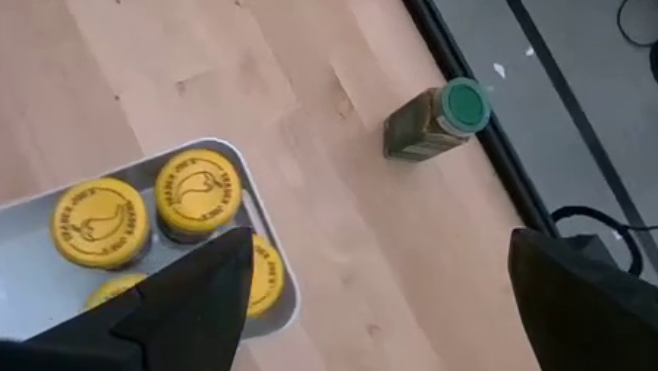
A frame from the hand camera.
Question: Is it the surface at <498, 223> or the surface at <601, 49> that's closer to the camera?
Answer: surface at <498, 223>

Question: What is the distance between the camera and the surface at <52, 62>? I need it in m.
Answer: 0.37

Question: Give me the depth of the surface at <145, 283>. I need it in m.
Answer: 0.08

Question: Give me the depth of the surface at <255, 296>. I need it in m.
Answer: 0.28

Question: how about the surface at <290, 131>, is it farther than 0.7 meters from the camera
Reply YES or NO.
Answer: NO

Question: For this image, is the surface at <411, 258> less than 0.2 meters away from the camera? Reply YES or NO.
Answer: NO

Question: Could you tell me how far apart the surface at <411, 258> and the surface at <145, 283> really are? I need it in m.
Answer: 0.39

